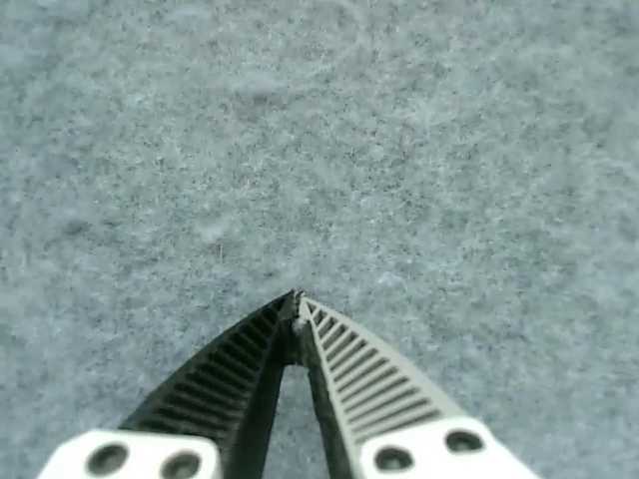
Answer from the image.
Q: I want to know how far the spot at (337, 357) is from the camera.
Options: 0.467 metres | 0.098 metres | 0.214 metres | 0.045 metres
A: 0.098 metres
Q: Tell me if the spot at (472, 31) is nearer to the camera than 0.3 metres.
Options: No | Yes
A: Yes
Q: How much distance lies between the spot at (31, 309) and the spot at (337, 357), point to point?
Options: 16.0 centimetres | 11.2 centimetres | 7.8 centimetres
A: 11.2 centimetres
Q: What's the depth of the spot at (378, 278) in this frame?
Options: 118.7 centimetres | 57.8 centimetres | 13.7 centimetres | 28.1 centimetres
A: 13.7 centimetres
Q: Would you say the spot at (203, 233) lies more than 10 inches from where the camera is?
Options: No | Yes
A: No
